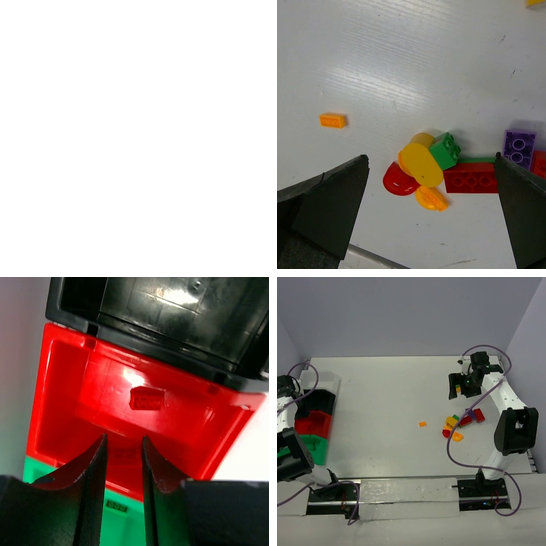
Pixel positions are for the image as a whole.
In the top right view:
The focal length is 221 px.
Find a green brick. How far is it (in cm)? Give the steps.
Position in the image: (445, 150)
Edge pixels: (436, 136), (454, 165)
Apparent size = √((454 - 436)² + (165 - 136)²) = 34 px
Real size ≈ 4.2 cm
Depth = focal length · real size / apparent size = 221 · 4.2 / 34 = 27.3 cm
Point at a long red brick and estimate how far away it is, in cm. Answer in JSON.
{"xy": [471, 178], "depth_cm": 25.8}
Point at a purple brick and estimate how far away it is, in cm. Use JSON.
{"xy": [519, 148], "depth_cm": 23.9}
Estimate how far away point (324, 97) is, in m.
0.29
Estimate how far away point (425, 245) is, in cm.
36.4
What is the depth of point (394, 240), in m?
0.38
